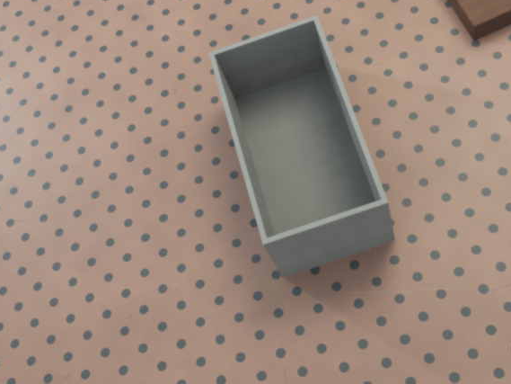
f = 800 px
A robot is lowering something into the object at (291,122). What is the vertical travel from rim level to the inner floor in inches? 2.2
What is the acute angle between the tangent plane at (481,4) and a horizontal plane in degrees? 0
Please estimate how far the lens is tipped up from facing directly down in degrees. 28
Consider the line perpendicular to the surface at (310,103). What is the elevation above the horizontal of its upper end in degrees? 90
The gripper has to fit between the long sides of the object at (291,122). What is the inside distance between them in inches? 2.7
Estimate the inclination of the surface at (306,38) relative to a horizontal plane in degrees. 90
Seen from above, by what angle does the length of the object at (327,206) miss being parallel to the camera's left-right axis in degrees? 75
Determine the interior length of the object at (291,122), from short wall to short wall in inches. 5.4
